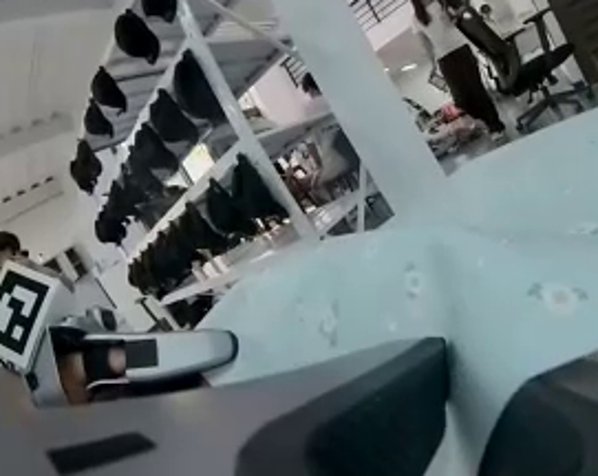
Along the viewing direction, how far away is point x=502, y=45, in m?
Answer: Maybe 1.63m.
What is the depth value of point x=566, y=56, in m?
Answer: It's roughly 1.51m from the lens.
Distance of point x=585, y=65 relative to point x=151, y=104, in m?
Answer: Roughly 3.11m.
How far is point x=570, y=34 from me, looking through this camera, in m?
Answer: Approximately 1.81m.
